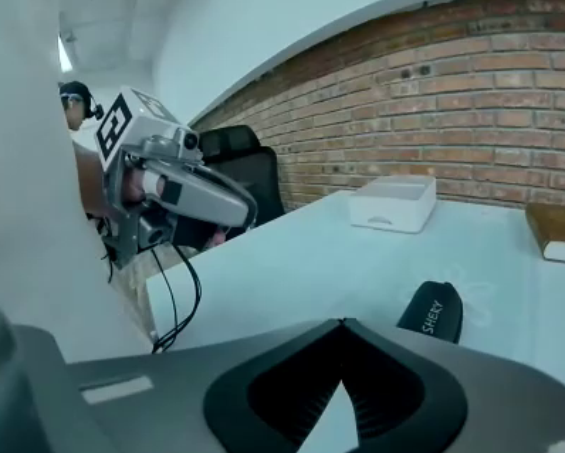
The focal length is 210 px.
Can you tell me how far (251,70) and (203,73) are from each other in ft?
2.712

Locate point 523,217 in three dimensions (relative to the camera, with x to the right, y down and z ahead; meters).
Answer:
(0.612, -0.013, 0.333)

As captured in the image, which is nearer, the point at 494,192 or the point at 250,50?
the point at 494,192

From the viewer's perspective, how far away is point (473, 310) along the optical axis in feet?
0.698

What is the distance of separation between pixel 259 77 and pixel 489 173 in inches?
52.73

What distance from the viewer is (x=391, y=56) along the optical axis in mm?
564

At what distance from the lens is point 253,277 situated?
1.514 ft

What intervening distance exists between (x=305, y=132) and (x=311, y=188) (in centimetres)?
30.3

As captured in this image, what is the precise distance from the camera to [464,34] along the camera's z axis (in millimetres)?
340

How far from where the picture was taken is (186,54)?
179.5 centimetres

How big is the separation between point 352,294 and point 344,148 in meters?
0.750

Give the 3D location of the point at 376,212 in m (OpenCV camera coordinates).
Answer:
(0.230, -0.035, 0.492)

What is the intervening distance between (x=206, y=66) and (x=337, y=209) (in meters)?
1.662

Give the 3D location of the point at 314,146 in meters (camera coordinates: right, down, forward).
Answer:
(0.151, -0.407, 1.051)

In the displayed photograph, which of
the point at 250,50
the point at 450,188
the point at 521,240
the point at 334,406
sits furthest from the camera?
the point at 250,50

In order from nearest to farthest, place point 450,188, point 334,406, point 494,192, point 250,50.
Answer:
point 334,406 → point 494,192 → point 450,188 → point 250,50

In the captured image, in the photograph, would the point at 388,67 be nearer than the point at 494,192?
No

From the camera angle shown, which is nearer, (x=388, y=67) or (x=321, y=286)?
(x=321, y=286)

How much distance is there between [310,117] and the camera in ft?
3.266

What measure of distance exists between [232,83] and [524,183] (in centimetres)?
160.0

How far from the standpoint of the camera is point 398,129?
66.0 centimetres

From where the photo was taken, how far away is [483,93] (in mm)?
377

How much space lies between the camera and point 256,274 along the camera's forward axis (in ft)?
1.542
